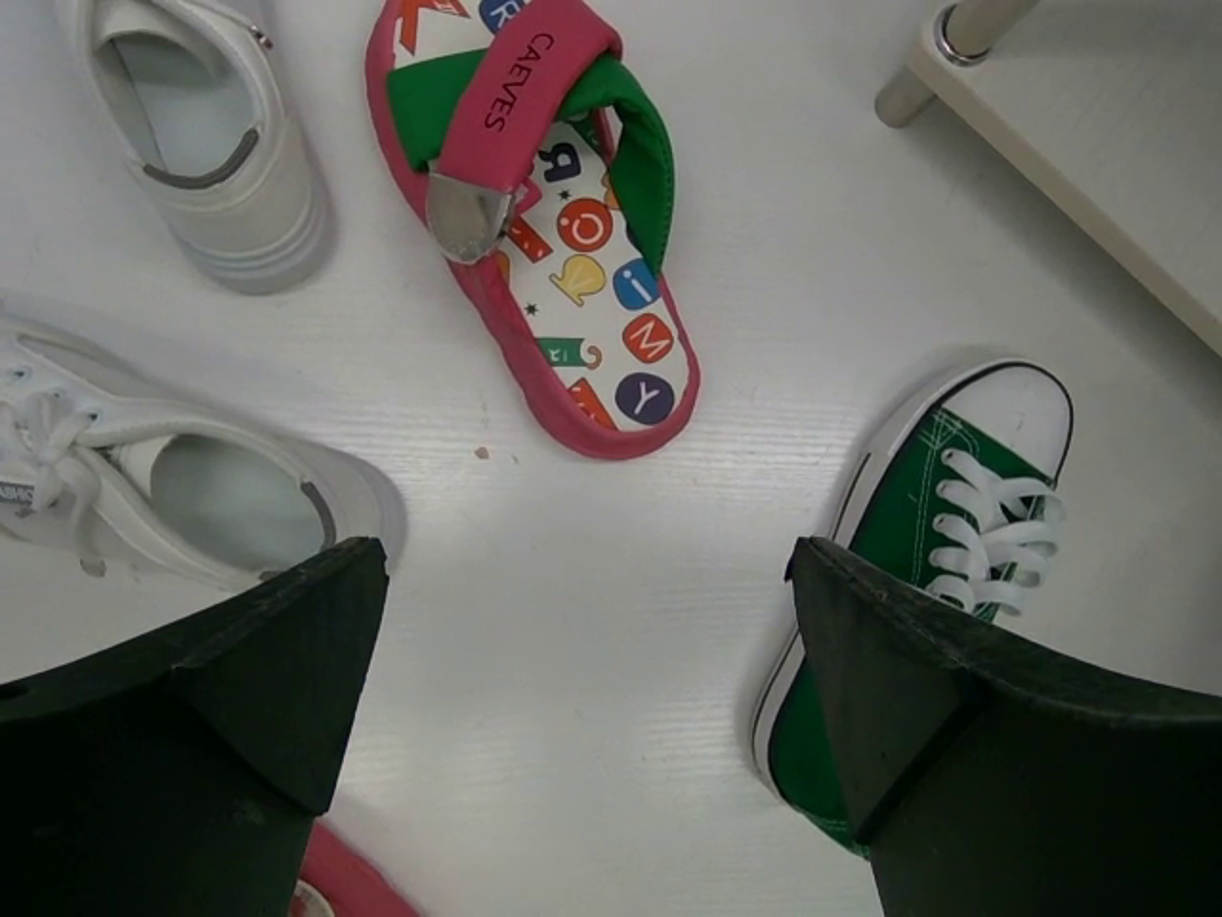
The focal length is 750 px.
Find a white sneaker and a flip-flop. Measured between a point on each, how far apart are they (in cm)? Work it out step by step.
White sneaker: at (180, 71), depth ≈ 33.4 cm
Flip-flop: at (493, 94), depth ≈ 30.4 cm
Offset in the image plane ≈ 14.9 cm
Depth offset = 33.4 − 30.4 = 3.0 cm
Distance = √(offset in the image plane² + depth offset²) = √(14.9² + 3.0²) = 15.2 cm
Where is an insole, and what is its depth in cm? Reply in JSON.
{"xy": [226, 497], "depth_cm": 34.6}
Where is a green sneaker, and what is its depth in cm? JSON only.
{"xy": [951, 507], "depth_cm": 35.3}
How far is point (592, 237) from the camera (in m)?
0.348
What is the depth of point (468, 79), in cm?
32.5
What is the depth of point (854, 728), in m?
0.115
